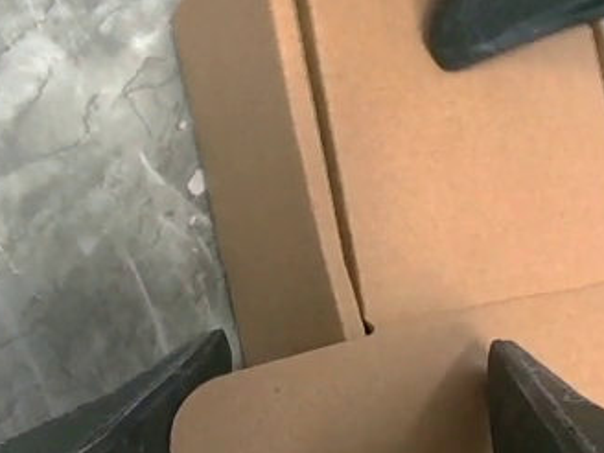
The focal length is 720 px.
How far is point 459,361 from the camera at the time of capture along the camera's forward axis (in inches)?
5.56

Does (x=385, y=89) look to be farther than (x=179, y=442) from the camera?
Yes

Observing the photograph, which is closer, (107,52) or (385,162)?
(385,162)

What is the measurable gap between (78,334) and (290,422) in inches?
2.74

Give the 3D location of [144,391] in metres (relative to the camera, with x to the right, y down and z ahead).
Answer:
(-0.023, 0.025, 0.111)

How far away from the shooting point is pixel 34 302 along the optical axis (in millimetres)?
165

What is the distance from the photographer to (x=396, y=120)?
0.15m

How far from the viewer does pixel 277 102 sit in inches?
6.03

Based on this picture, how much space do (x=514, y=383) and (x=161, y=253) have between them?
101 millimetres

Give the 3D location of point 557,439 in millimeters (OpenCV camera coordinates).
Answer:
(32, 27, 87)

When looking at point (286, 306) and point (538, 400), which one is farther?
point (286, 306)

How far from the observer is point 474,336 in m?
0.14

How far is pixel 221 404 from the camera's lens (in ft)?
0.38

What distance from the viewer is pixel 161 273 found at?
183mm

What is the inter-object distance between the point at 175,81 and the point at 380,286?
0.09m

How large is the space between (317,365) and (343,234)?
0.100ft

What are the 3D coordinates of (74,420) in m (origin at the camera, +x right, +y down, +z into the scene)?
(-0.030, 0.026, 0.099)

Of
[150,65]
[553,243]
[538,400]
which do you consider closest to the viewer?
[538,400]

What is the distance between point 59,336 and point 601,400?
12.3cm

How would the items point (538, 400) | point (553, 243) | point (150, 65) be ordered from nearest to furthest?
point (538, 400) → point (553, 243) → point (150, 65)

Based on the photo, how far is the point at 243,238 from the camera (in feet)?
0.57

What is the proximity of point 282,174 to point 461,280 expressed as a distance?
44mm

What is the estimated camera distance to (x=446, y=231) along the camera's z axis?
0.15m
